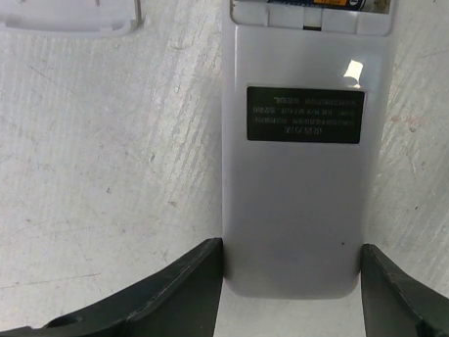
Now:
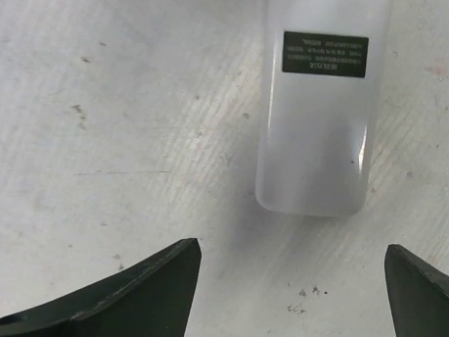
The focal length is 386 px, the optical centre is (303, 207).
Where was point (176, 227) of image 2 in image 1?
hidden
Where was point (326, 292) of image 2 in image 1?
out of view
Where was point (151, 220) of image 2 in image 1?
hidden
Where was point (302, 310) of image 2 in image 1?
out of view
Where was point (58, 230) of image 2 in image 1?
out of view
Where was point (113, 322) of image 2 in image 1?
on the gripper
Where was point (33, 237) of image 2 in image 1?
out of view
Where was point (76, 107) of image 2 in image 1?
out of view
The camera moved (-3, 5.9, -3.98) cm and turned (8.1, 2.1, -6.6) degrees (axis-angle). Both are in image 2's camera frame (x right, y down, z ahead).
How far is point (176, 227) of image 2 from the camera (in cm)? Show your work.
Match in image 1: hidden, so can't triangulate
Depth ~ 20.5 cm
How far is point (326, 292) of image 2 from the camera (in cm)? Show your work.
Match in image 1: out of view, so can't triangulate
Depth ~ 21.8 cm
